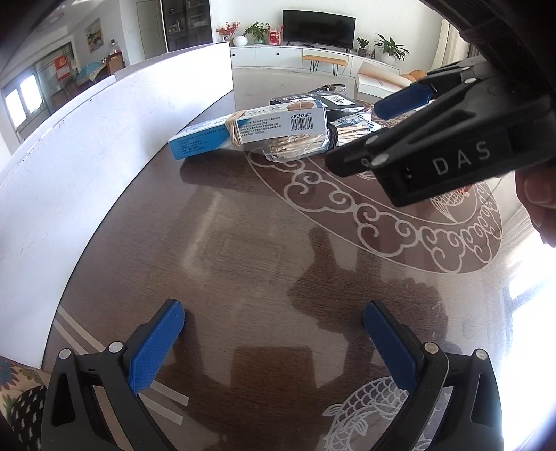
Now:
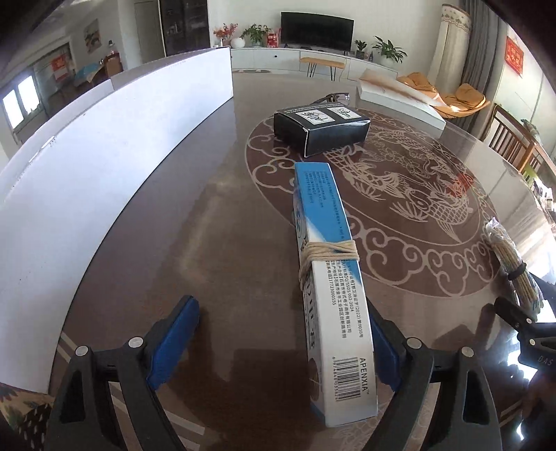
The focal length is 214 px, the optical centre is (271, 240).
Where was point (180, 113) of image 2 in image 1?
[180, 104]
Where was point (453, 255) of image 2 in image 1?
[448, 234]
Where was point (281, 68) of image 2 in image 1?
[284, 66]
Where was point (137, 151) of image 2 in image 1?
[139, 137]
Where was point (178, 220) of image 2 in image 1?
[175, 198]
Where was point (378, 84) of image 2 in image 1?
[376, 77]
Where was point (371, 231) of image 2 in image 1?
[362, 206]
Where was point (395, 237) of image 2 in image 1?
[387, 213]
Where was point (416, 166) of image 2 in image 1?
hidden
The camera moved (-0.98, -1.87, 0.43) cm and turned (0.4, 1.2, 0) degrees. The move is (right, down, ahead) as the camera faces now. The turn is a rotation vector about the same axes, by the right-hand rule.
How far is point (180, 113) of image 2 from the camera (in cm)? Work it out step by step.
In image 1: (180, 104)
Lens distortion: too large to triangulate
Depth ≈ 20.5 cm
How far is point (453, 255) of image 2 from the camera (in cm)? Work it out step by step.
In image 1: (448, 234)
Lens distortion: too large to triangulate
Depth ≈ 14.2 cm
